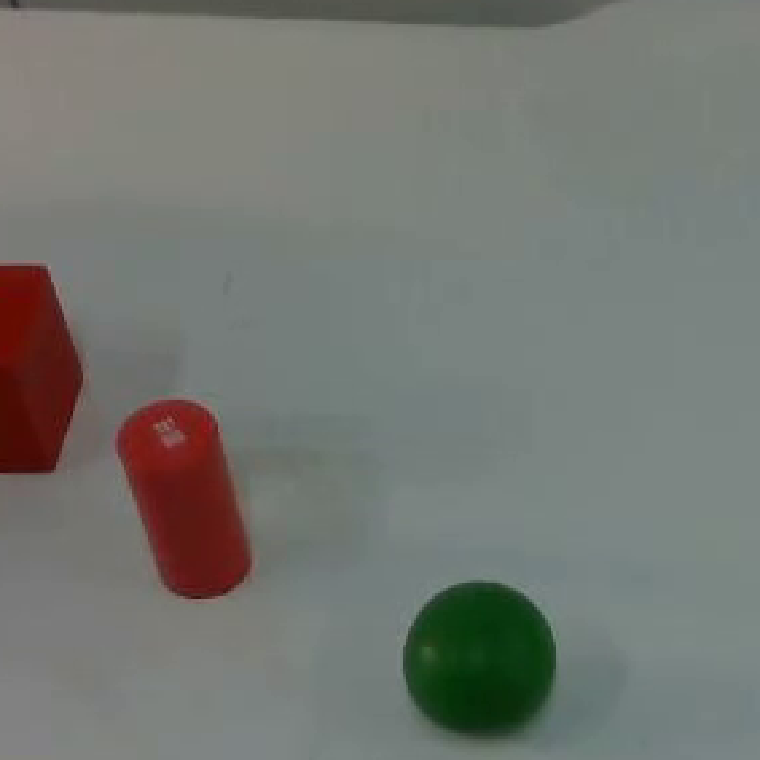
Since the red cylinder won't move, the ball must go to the left in the image to meet it.
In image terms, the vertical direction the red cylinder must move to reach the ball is down.
